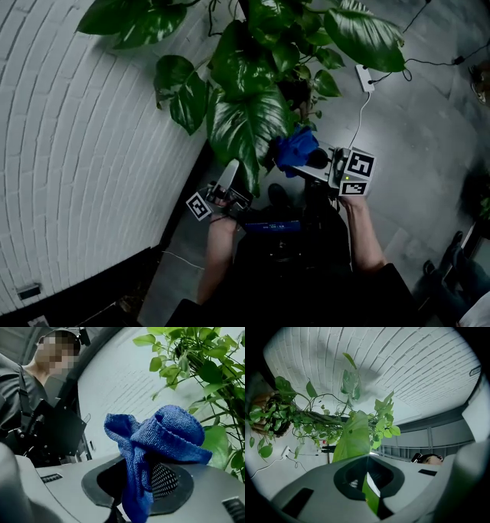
From where the picture was taken, the surface at x=187, y=389 is about 20.9 inches away.
Out of the blue cloth seen at x=156, y=435 and the surface at x=176, y=393, the one further from the camera is the surface at x=176, y=393.
Of the surface at x=189, y=404 and the surface at x=109, y=365, the more distant from the viewpoint is the surface at x=109, y=365.
The surface at x=117, y=379 is at a depth of 43.3 inches.
